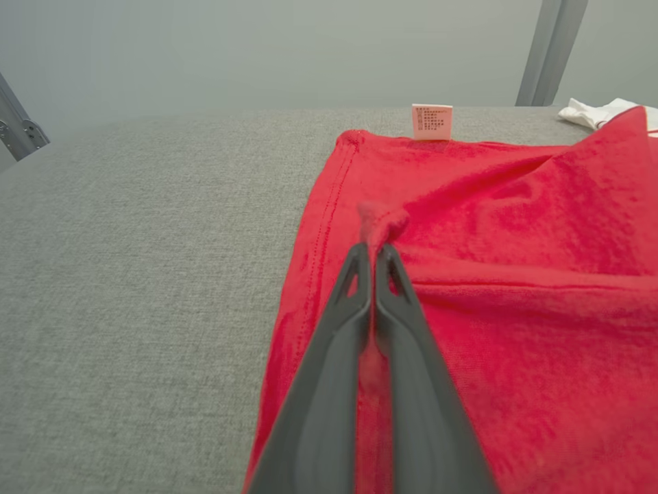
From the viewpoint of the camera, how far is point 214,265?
0.591ft

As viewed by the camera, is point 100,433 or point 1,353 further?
point 1,353

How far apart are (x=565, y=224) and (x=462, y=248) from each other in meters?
0.05

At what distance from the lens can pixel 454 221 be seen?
0.591 feet

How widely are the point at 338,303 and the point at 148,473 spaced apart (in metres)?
0.10

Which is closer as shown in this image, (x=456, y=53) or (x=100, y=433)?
(x=100, y=433)

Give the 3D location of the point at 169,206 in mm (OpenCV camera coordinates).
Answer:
(-101, -26, 222)

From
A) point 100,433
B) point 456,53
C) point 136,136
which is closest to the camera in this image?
point 100,433

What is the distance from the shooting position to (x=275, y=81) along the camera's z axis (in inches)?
23.24

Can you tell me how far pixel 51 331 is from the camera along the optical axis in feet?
0.54

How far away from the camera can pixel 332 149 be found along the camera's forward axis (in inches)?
10.05

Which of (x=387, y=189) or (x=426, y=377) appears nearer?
(x=426, y=377)

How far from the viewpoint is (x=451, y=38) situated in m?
0.51

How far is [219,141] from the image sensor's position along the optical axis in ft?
0.93

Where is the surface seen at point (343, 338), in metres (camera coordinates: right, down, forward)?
(0.003, 0.019, 0.071)

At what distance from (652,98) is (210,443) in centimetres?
82.7

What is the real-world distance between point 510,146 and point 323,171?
130 millimetres

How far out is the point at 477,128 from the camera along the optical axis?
10.37 inches

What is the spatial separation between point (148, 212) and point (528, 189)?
0.23 m

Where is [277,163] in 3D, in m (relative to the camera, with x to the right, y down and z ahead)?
(-0.036, -0.062, 0.247)

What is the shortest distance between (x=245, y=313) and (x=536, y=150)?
0.20 metres

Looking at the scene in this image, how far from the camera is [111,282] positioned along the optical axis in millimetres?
180

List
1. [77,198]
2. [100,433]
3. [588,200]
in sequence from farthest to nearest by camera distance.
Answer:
[77,198] > [588,200] > [100,433]
